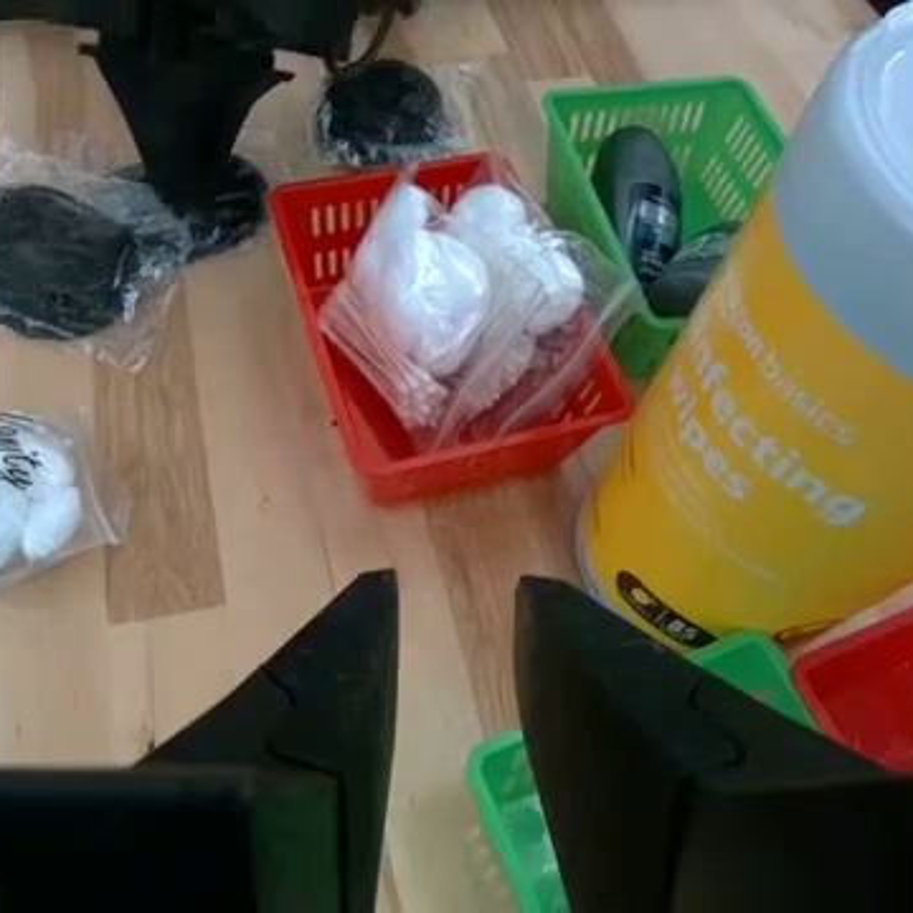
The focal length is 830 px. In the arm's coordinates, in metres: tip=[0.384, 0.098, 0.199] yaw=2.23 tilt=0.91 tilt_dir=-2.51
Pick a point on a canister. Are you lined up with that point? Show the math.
Canister: pixel (909, 356)
Spot straight below the gripper: (382, 829)
Error right in the picture ≈ 0.099 m
Error up in the picture ≈ 0.065 m
Picture right, in the arm's axes = (cos(yaw), sin(yaw)) = (cos(2.23), sin(2.23)) = (-0.612, 0.790)
Picture up, in the arm's axes = (-sin(yaw), cos(yaw)) = (-0.790, -0.612)
Move = error right · picture right + error up · picture up = 0.099 · (-0.612, 0.790) + 0.065 · (-0.790, -0.612) = (-0.112, 0.038) m
Target = tip + move = (0.384, 0.098) + (-0.112, 0.038) = (0.272, 0.136) m
Length of the move = √((-0.112)² + 0.038²) = 0.118 m
Lined up (within 0.02 m)? 0.118 ≥ 0.02, so no
